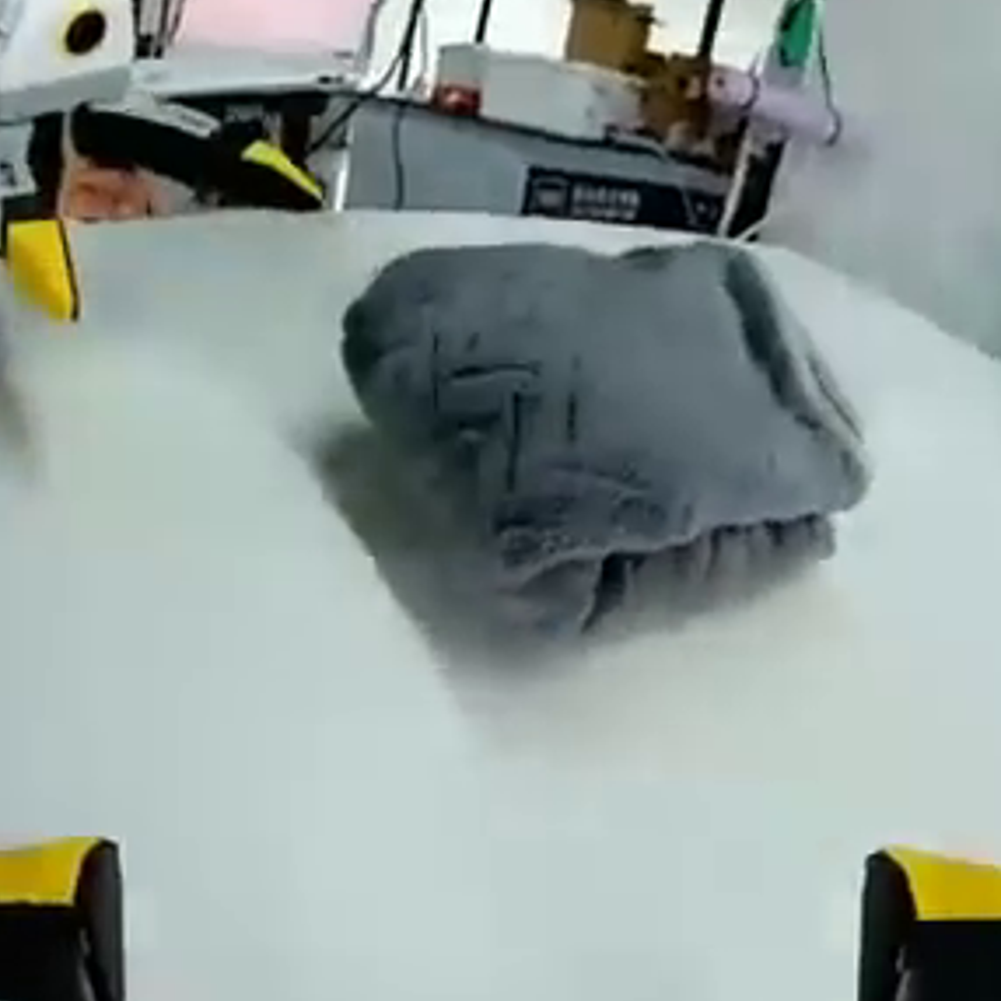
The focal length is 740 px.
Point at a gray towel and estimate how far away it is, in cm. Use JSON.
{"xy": [624, 418], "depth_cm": 21.3}
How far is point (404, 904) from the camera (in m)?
0.143
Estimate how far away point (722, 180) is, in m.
2.385
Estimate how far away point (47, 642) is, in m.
0.178
